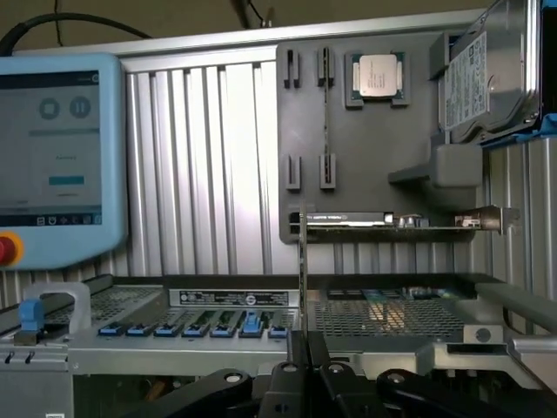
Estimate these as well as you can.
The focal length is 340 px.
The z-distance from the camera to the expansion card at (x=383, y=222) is 28.9cm.
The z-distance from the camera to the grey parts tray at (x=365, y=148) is 36.7cm.
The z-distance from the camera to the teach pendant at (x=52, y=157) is 36.7cm.
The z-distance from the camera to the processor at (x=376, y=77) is 35.1cm.
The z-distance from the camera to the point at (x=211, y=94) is 38.5cm.
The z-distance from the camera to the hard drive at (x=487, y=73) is 26.2cm.
